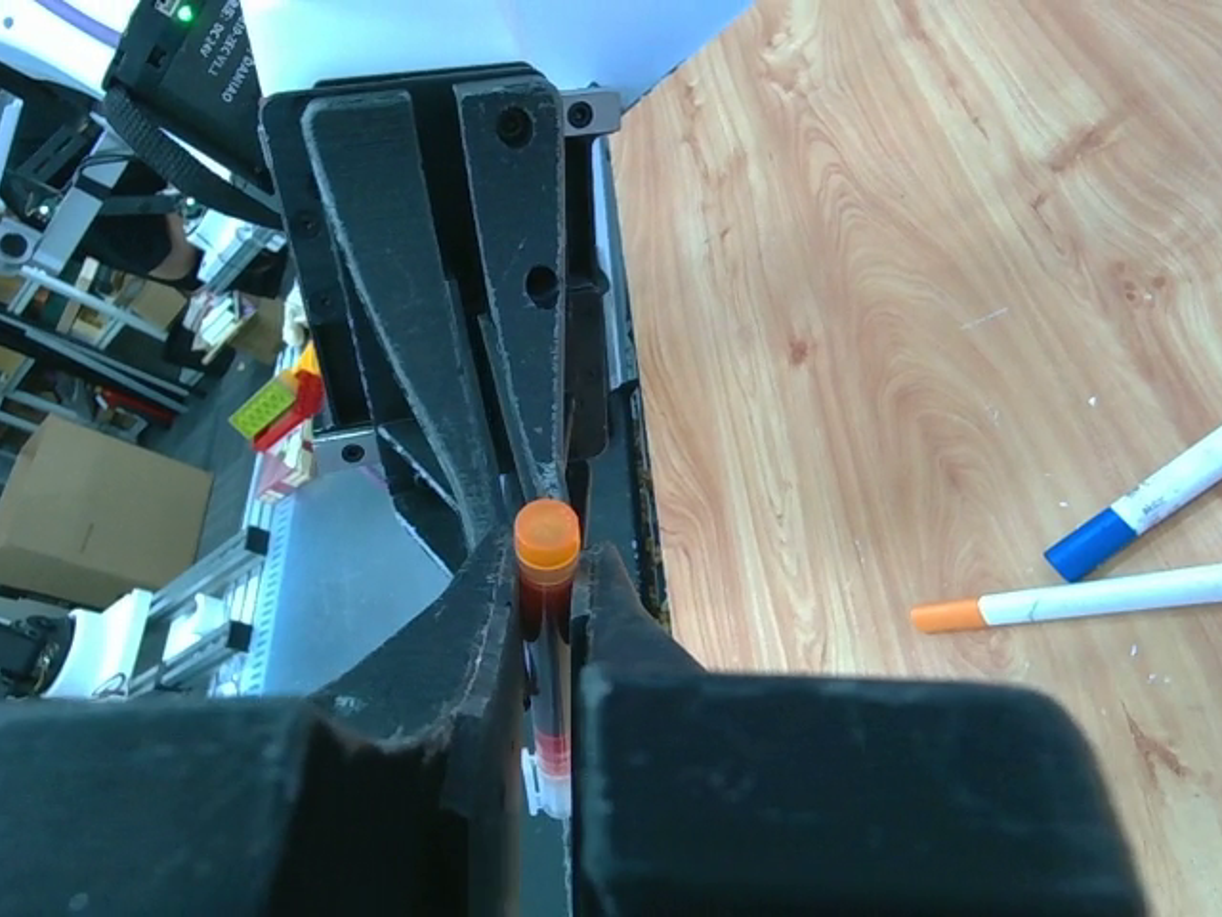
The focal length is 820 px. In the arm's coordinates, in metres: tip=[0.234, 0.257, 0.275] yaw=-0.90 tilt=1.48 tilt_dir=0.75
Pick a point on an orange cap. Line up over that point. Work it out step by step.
Orange cap: at (948, 616)
Where the gripper would land: (1018, 774)
Gap right in the picture ≈ -0.009 m
Gap up in the picture ≈ 0.064 m
Picture right, in the arm's axes = (cos(yaw), sin(yaw)) = (cos(-0.90), sin(-0.90)) = (0.622, -0.783)
Picture up, in the arm's axes = (-sin(yaw), cos(yaw)) = (0.783, 0.622)
Move = gap right × picture right + gap up × picture up = -0.009 × (0.622, -0.783) + 0.064 × (0.783, 0.622) = (0.045, 0.047) m
Target = tip + move = (0.234, 0.257) + (0.045, 0.047) = (0.279, 0.304) m
Distance to move = √(0.045² + 0.047²) = 0.065 m
Lined up before the move (within 0.02 m)? 0.065 ≥ 0.02, so no
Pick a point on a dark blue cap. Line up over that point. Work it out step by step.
Dark blue cap: at (1104, 535)
Where the gripper would land: (1018, 774)
Gap right in the picture ≈ 0.058 m
Gap up in the picture ≈ 0.078 m
Picture right, in the arm's axes = (cos(yaw), sin(yaw)) = (cos(-0.90), sin(-0.90)) = (0.622, -0.783)
Picture up, in the arm's axes = (-sin(yaw), cos(yaw)) = (0.783, 0.622)
Move = gap right × picture right + gap up × picture up = 0.058 × (0.622, -0.783) + 0.078 × (0.783, 0.622) = (0.097, 0.003) m
Target = tip + move = (0.234, 0.257) + (0.097, 0.003) = (0.331, 0.260) m
Distance to move = √(0.097² + 0.003²) = 0.097 m
Lined up before the move (within 0.02 m)? 0.097 ≥ 0.02, so no
